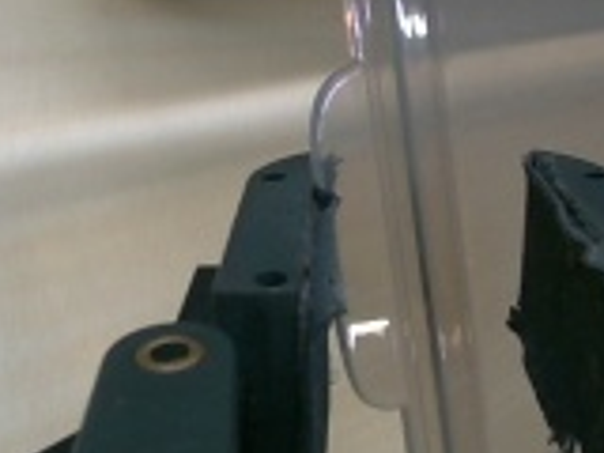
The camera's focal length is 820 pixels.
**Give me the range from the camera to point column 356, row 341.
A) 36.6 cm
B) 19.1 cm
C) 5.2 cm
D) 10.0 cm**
D) 10.0 cm

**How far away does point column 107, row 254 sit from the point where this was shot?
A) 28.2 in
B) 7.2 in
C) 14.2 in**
B) 7.2 in

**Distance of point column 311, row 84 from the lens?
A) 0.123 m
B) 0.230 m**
B) 0.230 m

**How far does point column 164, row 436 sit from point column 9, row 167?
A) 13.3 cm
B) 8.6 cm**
A) 13.3 cm

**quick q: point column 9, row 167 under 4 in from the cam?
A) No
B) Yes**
A) No

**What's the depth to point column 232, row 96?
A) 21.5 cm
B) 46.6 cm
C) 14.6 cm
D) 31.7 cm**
A) 21.5 cm

